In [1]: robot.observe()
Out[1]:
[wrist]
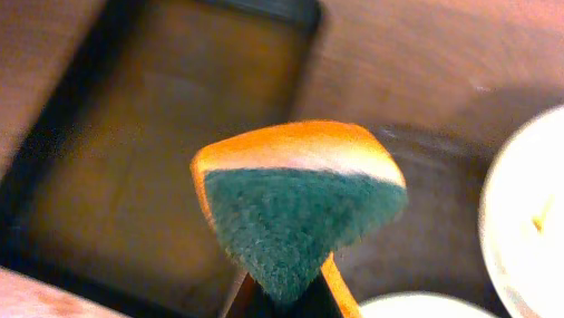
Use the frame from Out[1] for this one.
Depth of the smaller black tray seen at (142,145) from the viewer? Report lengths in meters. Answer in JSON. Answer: {"answer_m": 0.30}
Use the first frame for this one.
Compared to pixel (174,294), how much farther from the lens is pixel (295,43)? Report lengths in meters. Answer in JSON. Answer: {"answer_m": 0.06}
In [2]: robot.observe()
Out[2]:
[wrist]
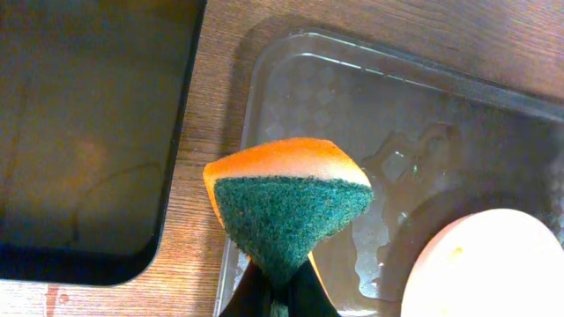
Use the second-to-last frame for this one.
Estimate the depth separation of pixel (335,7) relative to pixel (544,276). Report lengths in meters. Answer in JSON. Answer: {"answer_m": 0.08}
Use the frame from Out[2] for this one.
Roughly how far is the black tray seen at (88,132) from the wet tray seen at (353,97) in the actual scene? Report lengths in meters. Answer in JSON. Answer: {"answer_m": 0.20}
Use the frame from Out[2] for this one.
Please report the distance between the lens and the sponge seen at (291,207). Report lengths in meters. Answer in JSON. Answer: {"answer_m": 0.07}
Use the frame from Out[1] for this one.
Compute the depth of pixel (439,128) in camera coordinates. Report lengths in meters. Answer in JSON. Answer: {"answer_m": 0.30}
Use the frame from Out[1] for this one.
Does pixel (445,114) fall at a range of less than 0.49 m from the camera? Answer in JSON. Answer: {"answer": true}
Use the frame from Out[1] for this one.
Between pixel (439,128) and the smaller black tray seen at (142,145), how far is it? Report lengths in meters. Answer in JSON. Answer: {"answer_m": 0.25}
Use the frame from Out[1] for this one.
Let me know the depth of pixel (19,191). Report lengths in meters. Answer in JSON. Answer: {"answer_m": 0.28}
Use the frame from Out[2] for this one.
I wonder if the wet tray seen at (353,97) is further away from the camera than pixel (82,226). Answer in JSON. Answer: {"answer": true}
